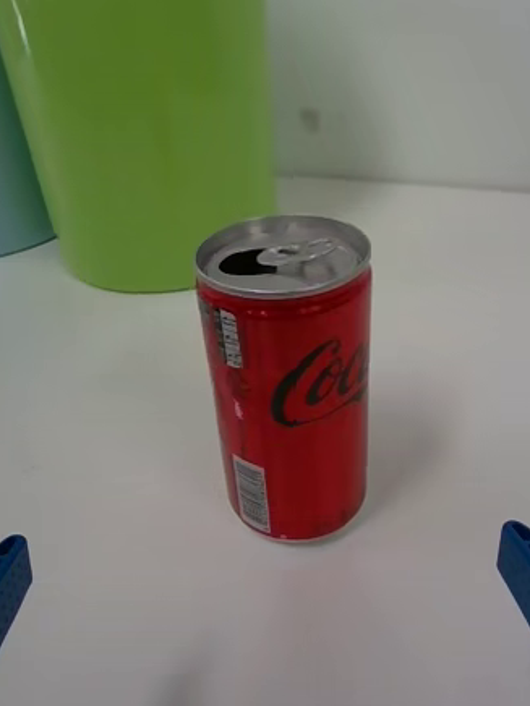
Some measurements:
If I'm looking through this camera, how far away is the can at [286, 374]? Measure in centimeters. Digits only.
17.9
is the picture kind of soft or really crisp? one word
soft
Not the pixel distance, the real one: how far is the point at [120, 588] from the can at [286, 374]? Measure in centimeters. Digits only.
9.8
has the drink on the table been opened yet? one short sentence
yes, it's been opened.
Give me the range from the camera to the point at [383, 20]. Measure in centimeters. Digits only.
45.8
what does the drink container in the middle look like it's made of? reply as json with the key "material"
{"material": "metal"}
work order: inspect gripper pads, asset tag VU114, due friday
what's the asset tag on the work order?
it's VU114
